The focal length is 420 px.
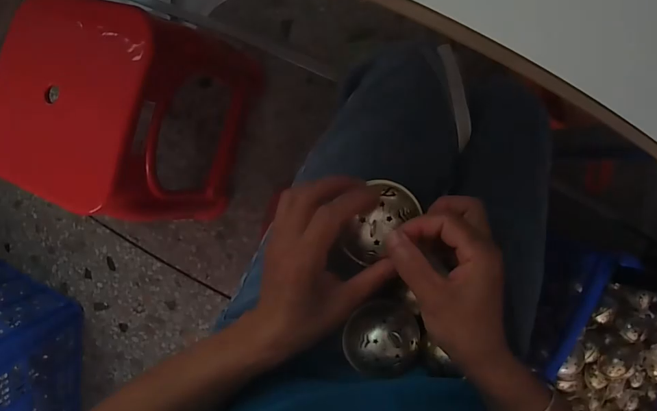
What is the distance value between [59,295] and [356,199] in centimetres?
102.4

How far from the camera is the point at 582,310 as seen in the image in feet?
1.677

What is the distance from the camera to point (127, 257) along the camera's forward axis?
3.031 feet

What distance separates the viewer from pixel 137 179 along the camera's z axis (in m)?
0.518

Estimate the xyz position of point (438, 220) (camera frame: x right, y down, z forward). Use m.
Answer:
(0.068, 0.010, 0.254)

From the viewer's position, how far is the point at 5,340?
70.3cm

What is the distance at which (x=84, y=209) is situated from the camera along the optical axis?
494 millimetres

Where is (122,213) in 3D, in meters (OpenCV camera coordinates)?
(-0.282, 0.014, 0.528)

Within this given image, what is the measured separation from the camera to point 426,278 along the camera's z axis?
242mm

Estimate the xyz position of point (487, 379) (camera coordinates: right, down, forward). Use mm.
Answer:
(97, 110, 233)

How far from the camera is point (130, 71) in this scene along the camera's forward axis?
0.446m

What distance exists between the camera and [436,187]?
33.4 centimetres

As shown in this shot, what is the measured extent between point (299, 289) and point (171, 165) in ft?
2.505

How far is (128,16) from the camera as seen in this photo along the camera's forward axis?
436 millimetres

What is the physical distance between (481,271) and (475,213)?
4.7 centimetres
